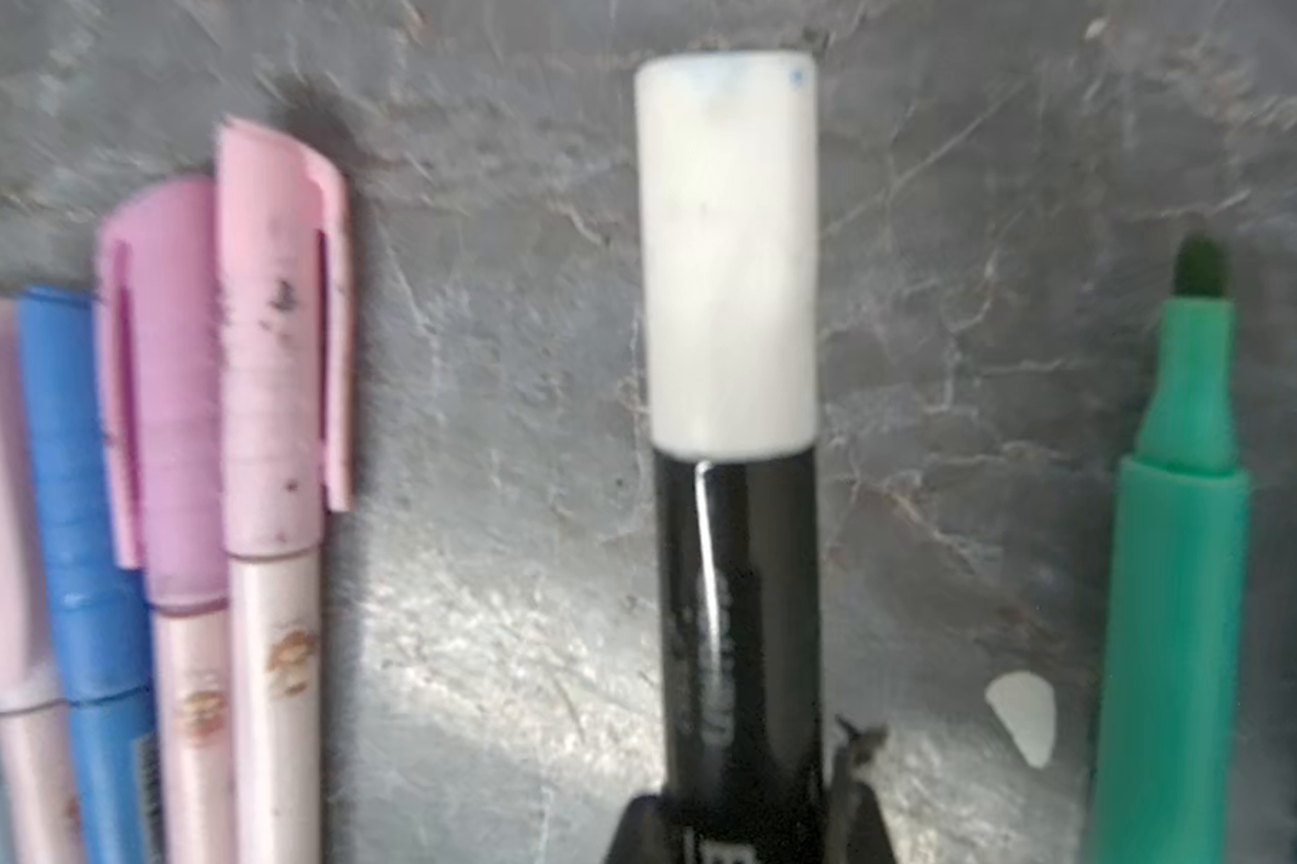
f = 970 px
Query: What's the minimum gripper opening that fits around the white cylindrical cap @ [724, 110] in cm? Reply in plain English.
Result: It's about 1.5 cm across.
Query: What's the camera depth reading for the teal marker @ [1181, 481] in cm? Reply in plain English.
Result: Roughly 11.6 cm.
